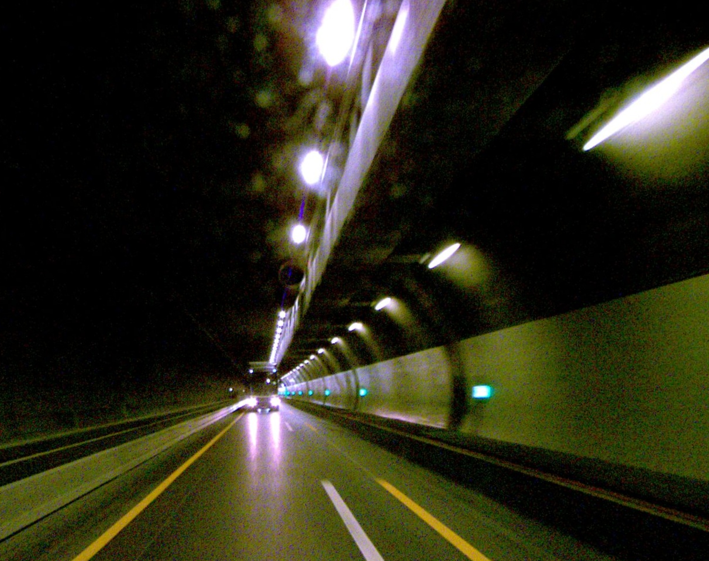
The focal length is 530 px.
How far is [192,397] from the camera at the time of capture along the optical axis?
225 ft

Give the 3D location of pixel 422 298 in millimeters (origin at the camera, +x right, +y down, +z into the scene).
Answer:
(2127, 704, 18893)

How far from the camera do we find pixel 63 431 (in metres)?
21.6

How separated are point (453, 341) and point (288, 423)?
1119cm

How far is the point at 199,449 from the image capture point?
1462 cm

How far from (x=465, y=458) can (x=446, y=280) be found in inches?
218

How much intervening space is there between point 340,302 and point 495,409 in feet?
25.5

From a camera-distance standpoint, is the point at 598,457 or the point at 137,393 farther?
the point at 137,393

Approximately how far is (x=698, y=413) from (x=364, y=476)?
5362mm

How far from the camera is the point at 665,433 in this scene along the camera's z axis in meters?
9.26

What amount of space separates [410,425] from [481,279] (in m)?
9.96

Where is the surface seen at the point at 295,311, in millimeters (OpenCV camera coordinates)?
(-3965, 1984, 34284)

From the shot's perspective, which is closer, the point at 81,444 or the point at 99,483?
the point at 99,483

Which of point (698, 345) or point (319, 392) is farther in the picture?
point (319, 392)

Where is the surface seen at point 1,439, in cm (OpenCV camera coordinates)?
(-1306, 560, 1718)

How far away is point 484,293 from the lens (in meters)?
14.8

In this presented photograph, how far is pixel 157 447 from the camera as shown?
1269cm

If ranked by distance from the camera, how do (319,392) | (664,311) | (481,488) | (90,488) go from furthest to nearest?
(319,392) > (664,311) > (481,488) > (90,488)

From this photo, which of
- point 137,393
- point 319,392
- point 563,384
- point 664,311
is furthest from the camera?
point 319,392

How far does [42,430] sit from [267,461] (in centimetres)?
1456

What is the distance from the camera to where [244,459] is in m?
12.2

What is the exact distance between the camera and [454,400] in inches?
750

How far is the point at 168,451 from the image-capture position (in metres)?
13.7
